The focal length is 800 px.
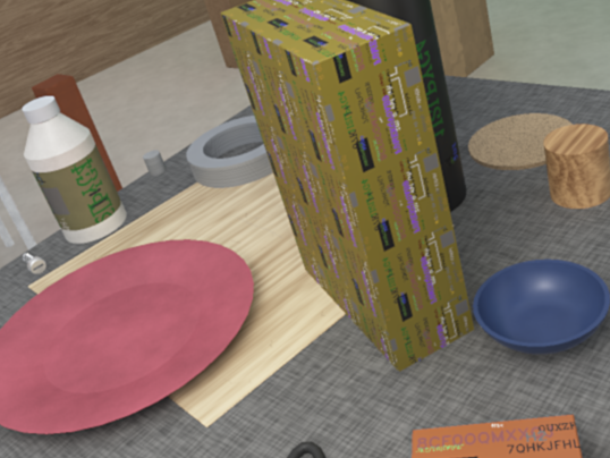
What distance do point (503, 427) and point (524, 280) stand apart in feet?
0.47

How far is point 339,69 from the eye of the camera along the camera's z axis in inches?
16.38

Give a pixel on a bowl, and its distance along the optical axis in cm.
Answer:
(542, 305), 53.2 cm

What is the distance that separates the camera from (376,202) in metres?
0.46

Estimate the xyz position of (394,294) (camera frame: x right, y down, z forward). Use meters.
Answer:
(0.055, 0.040, 0.493)

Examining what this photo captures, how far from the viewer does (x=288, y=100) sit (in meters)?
0.48

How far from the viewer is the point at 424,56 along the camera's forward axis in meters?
0.59

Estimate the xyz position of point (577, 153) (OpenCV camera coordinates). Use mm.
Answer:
(206, -57, 592)

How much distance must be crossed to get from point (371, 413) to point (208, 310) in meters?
0.18

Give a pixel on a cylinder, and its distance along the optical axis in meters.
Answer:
[154,162], 0.867 meters

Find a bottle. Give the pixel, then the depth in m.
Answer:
(70,174), 0.751 m

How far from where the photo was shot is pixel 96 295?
69.0 centimetres

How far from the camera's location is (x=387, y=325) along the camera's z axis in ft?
1.64

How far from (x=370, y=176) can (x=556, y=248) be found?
0.672ft

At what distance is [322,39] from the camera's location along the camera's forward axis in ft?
1.43

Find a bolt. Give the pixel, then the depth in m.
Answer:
(34, 263), 0.753 m

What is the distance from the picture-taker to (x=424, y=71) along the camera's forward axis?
59.6 centimetres
